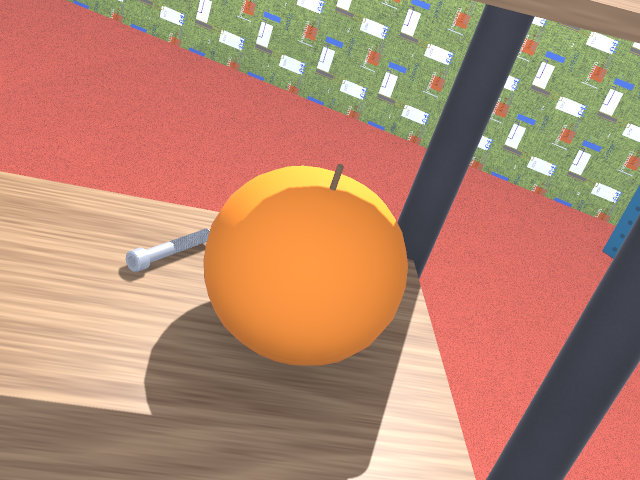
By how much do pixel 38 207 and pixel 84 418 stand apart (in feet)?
0.41

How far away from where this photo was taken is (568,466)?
30.2 cm

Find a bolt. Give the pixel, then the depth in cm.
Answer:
(163, 250), 40.1 cm

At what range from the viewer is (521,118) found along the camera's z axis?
3.36m

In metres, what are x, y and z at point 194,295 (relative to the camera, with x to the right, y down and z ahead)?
(-0.053, 0.023, 0.394)

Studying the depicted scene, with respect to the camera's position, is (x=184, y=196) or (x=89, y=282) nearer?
(x=89, y=282)

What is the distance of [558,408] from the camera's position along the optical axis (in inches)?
11.39

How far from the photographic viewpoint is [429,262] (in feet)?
9.49

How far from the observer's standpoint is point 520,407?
2.45 m

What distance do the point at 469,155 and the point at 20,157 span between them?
247.7 centimetres

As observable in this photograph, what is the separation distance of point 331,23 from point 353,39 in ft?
0.32

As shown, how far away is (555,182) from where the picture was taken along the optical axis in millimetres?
3440

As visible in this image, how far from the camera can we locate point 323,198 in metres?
0.34

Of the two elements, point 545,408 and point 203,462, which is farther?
point 203,462

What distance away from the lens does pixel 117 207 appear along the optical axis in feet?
1.41

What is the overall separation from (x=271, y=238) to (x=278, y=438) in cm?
7.3

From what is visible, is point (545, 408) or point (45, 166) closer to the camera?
point (545, 408)

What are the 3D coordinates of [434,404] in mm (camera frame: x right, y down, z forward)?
(46, 67, 382)
